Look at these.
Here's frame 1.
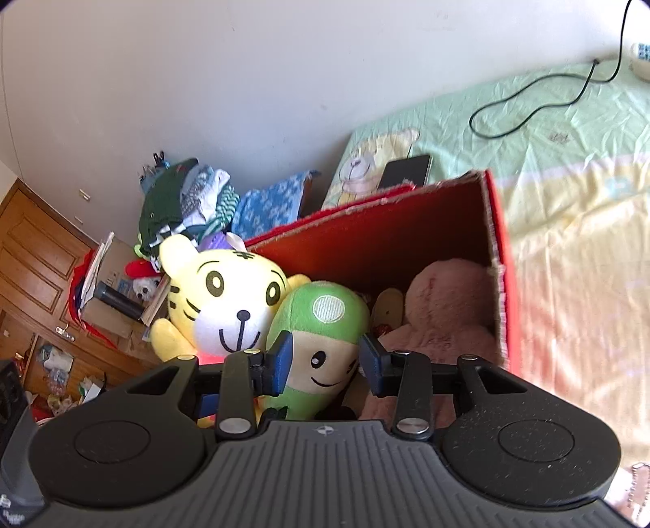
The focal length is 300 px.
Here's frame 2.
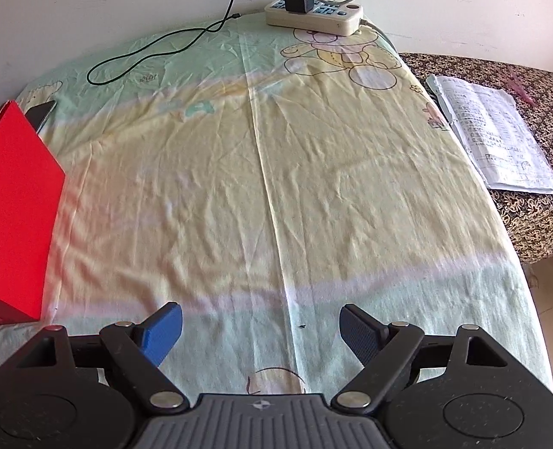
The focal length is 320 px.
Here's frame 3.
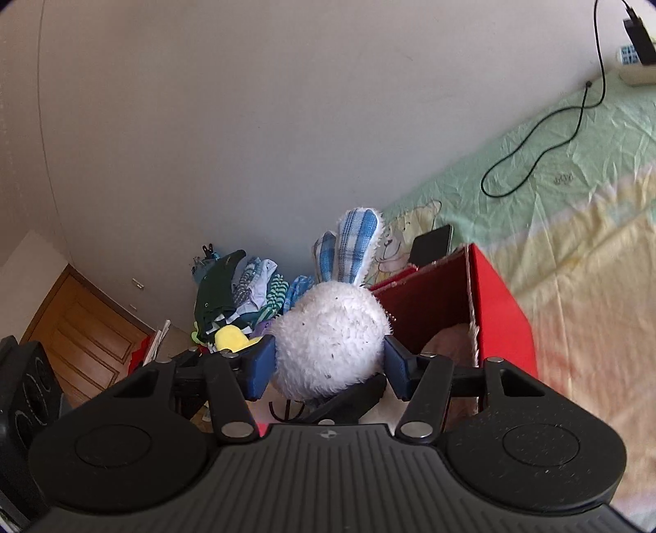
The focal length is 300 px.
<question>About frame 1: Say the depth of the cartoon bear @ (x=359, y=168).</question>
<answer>49.2 cm.</answer>
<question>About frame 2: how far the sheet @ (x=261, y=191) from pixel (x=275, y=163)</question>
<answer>3.6 cm.</answer>
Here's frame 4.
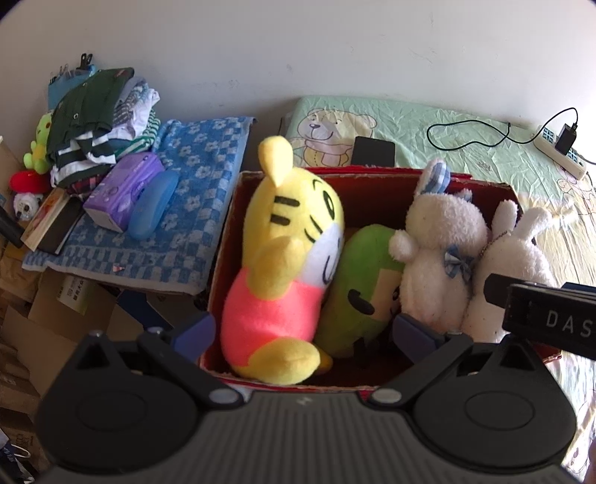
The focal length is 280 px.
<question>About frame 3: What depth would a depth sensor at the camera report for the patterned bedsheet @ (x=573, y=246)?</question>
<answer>24.2 cm.</answer>
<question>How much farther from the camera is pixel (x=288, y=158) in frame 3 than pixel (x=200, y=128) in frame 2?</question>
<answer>30.3 cm.</answer>
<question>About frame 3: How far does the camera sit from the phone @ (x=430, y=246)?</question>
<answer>43.6 cm.</answer>
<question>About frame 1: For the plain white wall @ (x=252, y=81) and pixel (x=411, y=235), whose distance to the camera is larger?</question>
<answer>The plain white wall @ (x=252, y=81).</answer>
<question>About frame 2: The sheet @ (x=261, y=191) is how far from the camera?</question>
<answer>29.1 cm.</answer>
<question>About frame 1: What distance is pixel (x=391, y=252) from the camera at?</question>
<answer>23.9 cm.</answer>
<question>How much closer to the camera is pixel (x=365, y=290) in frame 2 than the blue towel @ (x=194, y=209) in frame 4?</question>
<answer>19.4 cm.</answer>
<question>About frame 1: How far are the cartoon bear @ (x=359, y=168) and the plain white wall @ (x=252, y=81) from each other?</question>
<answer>31.3 cm.</answer>
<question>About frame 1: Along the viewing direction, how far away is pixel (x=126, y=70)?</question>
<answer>54.0 cm.</answer>
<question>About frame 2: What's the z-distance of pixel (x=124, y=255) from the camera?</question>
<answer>26.4 cm.</answer>
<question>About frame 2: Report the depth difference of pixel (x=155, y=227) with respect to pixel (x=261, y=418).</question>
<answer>22.7 cm.</answer>
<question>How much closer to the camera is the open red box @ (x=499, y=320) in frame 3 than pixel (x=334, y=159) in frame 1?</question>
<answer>51.2 cm.</answer>
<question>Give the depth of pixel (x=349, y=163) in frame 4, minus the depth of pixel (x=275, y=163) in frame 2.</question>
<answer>12.8 cm.</answer>
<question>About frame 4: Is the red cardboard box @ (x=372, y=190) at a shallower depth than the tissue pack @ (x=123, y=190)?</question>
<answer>Yep.</answer>
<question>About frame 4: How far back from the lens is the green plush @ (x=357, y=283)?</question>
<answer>22.6 cm.</answer>
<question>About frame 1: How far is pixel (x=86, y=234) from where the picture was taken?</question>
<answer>184.7 cm.</answer>
